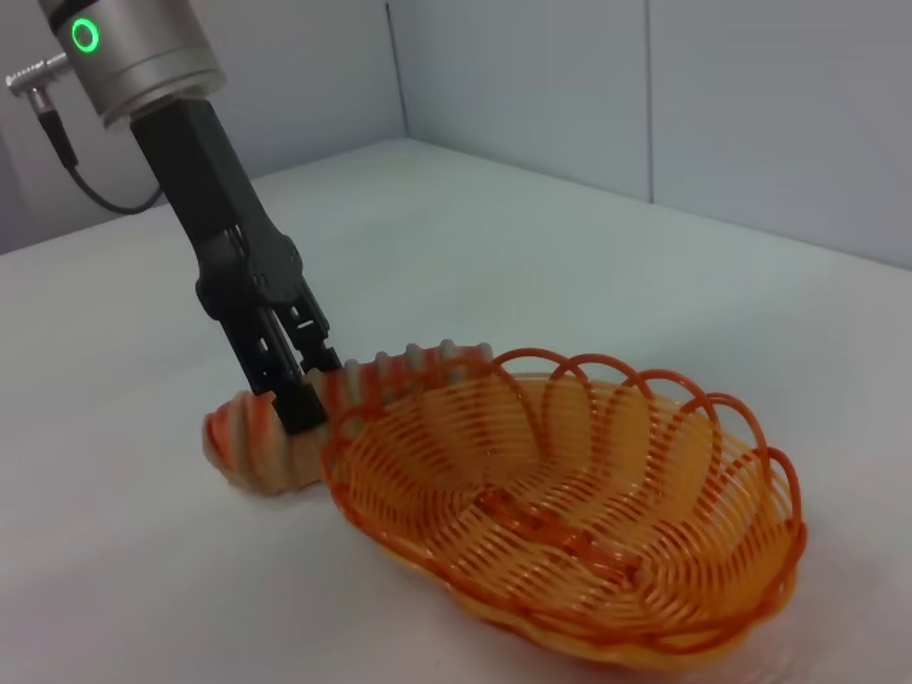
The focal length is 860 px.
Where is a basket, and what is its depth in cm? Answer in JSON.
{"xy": [590, 513], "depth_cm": 33.9}
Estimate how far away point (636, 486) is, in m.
0.348
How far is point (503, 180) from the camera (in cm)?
78.9
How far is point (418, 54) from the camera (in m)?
0.908
